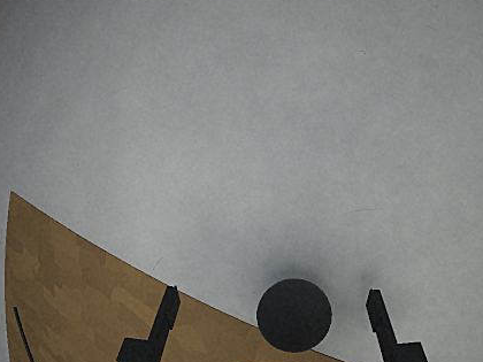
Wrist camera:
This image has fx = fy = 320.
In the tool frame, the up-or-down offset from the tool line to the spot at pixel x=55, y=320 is 114 mm down.
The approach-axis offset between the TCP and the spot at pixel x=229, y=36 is 129 mm.
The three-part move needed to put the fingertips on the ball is 10 mm to the right, 1 mm down and 11 mm back.
